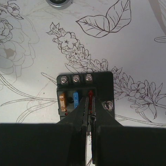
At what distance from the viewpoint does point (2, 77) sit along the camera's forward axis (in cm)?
17.9

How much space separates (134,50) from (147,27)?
0.030 m

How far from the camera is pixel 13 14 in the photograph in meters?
0.163

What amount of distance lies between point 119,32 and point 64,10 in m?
0.069

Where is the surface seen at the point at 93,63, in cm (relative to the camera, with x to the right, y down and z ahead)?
(1.4, -2.4, 17.0)

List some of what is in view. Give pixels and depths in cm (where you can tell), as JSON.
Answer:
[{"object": "fuse box", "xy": [84, 86], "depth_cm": 16.6}, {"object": "thin red fuse", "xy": [90, 95]}]

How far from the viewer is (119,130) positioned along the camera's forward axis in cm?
3.5

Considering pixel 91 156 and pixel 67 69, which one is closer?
pixel 91 156

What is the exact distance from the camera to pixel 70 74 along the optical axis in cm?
17.2

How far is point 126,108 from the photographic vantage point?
180 mm

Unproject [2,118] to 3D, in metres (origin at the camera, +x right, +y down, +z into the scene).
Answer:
(-0.110, 0.048, 0.191)

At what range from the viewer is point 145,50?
0.163 meters

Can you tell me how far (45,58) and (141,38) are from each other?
121mm

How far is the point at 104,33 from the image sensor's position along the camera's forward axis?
0.531ft

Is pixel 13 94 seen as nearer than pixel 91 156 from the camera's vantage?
No

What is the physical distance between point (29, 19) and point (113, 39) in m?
0.103

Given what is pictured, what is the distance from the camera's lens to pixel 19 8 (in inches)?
6.36

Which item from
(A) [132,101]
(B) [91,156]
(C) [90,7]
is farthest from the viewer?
(A) [132,101]
